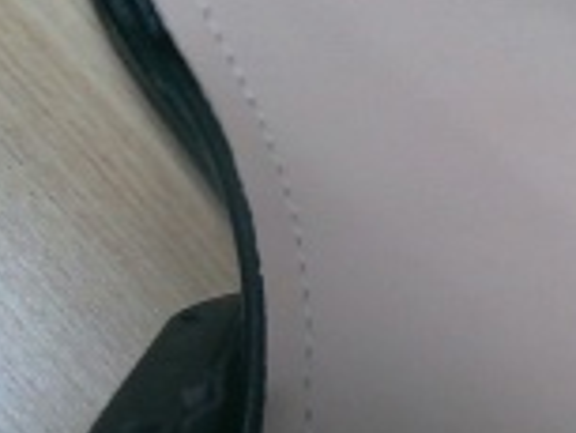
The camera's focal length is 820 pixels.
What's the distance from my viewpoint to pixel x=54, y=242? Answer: 115 mm
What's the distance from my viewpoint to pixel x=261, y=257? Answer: 86 mm
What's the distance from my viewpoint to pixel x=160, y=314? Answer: 112 mm
